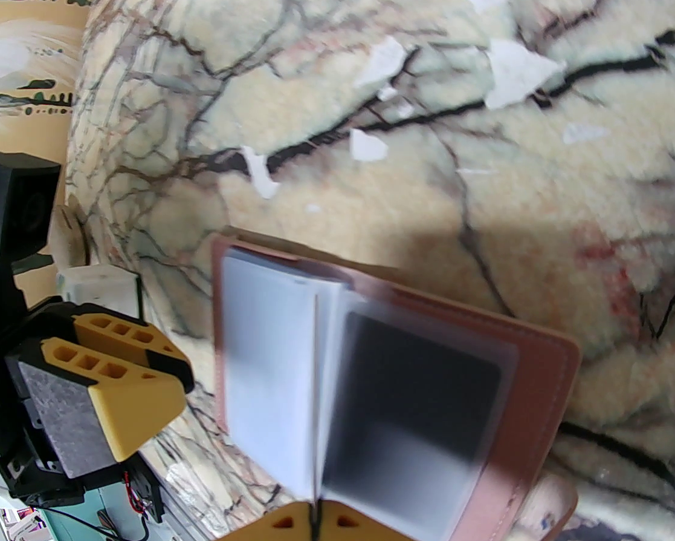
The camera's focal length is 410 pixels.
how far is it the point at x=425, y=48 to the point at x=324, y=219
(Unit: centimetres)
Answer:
7.0
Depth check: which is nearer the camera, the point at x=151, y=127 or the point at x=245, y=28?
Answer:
point at x=245, y=28
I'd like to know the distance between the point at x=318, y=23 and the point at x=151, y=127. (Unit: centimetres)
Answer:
16.1
